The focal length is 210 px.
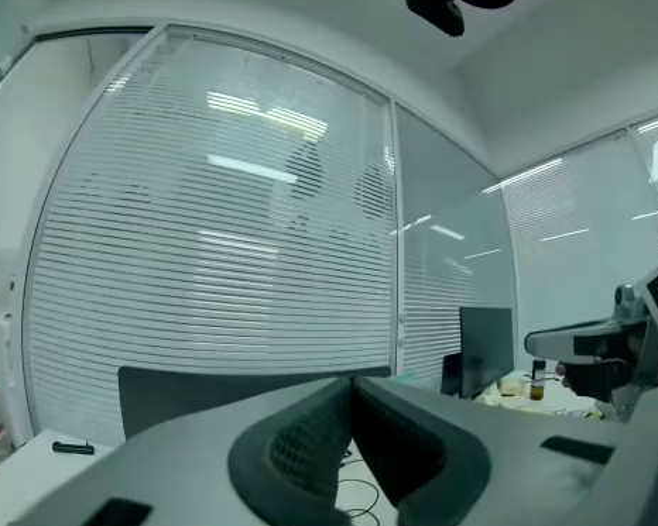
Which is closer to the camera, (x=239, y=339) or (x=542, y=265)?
(x=239, y=339)

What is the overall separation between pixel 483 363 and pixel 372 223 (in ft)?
2.674

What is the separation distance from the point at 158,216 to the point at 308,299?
0.537m

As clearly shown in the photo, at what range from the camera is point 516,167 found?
1449 millimetres

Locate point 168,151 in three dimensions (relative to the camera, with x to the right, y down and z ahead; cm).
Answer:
(-54.2, -37.7, 59.7)

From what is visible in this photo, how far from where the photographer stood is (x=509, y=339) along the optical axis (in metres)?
0.912

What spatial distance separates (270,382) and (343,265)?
0.456 metres

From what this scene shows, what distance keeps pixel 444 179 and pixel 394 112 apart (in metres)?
0.507

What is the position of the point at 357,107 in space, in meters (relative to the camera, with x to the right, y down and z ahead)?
(0.135, -0.822, 0.986)

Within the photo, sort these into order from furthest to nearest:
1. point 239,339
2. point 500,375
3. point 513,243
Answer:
point 513,243, point 500,375, point 239,339

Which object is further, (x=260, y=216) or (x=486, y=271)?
(x=486, y=271)

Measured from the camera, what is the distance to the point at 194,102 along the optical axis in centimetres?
65.5

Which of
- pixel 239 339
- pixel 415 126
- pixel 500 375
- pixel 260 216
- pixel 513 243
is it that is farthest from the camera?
pixel 513 243

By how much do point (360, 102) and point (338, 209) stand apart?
0.715 m

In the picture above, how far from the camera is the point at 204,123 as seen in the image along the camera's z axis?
2.166ft

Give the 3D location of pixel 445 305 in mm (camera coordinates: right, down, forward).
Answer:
(575, 208, 948)

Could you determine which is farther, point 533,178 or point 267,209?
point 533,178

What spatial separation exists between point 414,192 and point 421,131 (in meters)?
0.537

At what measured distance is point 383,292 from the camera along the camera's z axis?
0.817m

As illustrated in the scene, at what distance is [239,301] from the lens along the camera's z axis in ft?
2.003

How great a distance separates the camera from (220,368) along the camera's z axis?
1.785ft

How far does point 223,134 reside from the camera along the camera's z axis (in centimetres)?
68.5

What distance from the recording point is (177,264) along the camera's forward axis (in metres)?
0.561
